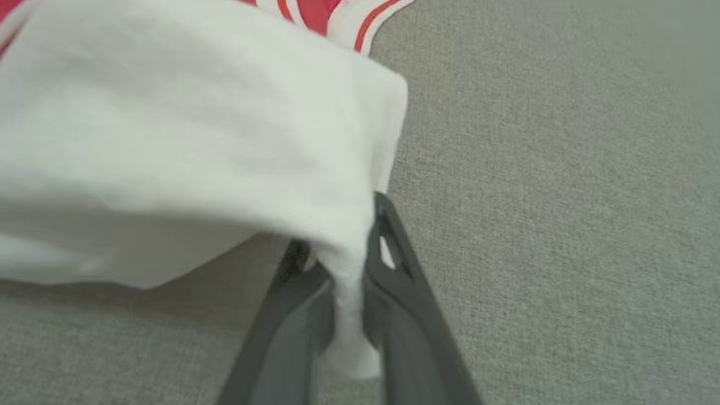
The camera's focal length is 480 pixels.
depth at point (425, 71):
228 millimeters
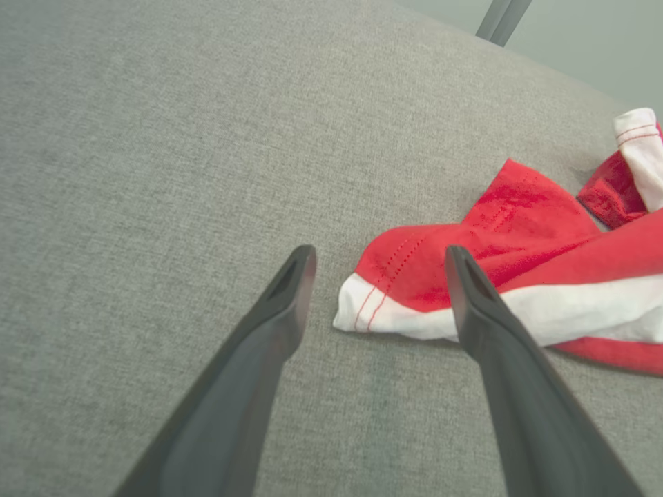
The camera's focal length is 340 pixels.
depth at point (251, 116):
188 millimeters
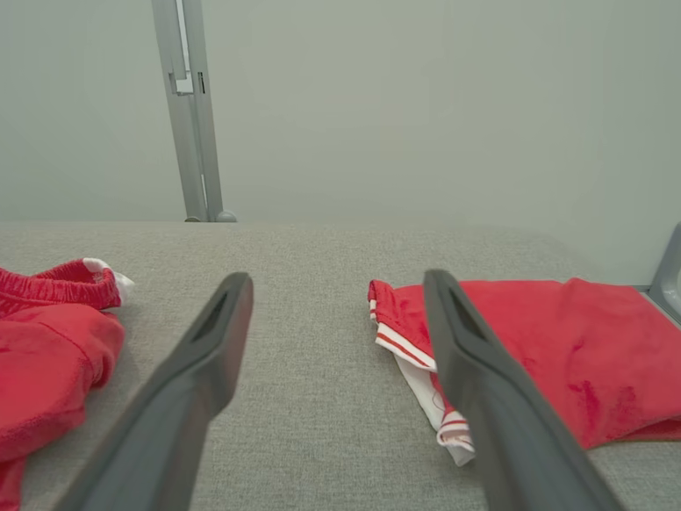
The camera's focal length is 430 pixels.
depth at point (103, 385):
248 millimeters
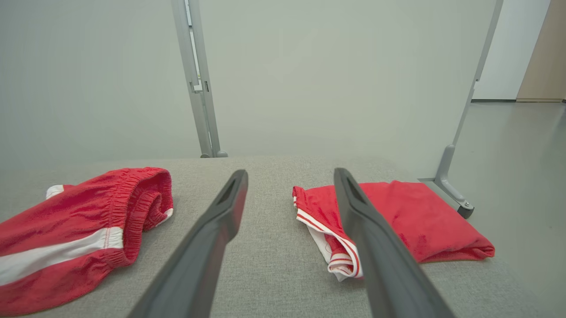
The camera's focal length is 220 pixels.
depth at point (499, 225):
828 millimeters
